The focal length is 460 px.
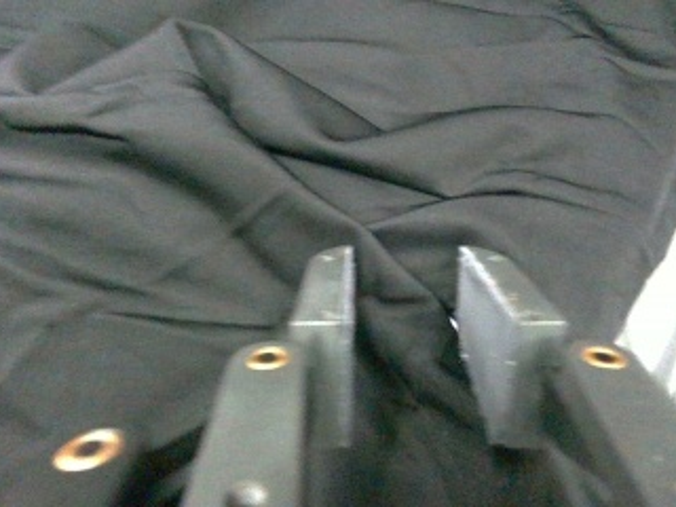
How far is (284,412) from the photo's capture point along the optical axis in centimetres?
5.8

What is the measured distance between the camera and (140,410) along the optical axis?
0.113m

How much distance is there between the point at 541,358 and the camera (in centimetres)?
7.1

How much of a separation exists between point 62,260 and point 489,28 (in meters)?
0.164

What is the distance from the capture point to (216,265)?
12.9 centimetres

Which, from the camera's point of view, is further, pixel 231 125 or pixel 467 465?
pixel 231 125

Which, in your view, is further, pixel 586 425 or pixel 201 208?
pixel 201 208

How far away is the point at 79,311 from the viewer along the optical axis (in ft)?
0.412

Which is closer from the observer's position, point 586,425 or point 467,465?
point 586,425

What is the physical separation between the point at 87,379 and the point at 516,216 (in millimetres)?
121

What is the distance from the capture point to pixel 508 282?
84 mm

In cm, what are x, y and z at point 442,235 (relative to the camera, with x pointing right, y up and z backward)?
(2.9, 0.5, -12.5)

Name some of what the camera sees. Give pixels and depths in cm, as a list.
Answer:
- cloth [239,191]: 13.6 cm

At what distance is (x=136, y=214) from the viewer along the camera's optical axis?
134 mm

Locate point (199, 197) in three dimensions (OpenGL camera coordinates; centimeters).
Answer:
(-4.1, 1.7, -13.9)

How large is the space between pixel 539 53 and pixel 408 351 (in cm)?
11.9

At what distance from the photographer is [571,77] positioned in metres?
0.154

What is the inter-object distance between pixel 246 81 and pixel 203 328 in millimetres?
86
